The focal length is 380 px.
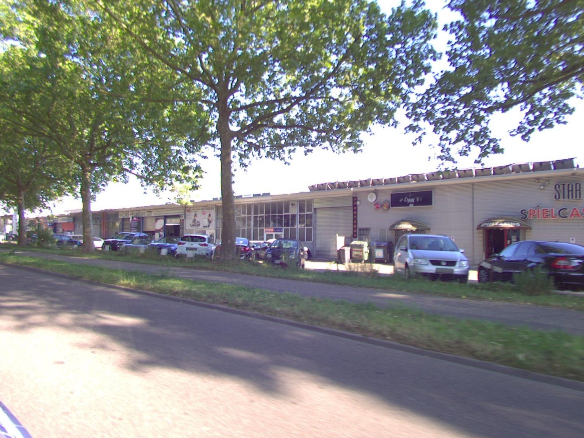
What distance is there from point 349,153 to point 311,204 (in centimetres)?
1203

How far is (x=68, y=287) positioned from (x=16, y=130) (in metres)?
17.5

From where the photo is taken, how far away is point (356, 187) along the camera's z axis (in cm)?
2935

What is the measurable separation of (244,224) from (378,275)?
2892 centimetres

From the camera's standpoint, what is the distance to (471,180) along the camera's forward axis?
22317 millimetres

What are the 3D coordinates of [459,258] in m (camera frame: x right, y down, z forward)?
(4.83, 1.11, 10.95)

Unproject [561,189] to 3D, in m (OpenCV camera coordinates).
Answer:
(14.09, -1.47, 19.74)

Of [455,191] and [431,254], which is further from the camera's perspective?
[455,191]

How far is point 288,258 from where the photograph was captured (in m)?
13.9

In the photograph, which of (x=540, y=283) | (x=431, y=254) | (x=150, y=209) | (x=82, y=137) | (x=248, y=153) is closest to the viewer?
(x=540, y=283)

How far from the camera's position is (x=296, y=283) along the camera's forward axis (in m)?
11.2

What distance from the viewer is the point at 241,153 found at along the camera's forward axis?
21603 mm

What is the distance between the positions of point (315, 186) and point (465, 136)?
20.0 m

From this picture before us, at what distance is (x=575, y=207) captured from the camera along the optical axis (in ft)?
63.5

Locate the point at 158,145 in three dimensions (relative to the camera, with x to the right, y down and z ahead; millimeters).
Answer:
(-8497, -4556, 24373)

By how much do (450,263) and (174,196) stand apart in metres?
24.2

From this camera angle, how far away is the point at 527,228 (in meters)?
20.4

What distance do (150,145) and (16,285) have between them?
57.0 ft

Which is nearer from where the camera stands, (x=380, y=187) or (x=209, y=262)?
(x=209, y=262)

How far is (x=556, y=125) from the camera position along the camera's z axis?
1100 cm

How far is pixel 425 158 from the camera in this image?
12.1 metres

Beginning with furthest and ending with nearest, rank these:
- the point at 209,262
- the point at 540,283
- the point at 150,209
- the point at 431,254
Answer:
the point at 150,209, the point at 209,262, the point at 431,254, the point at 540,283
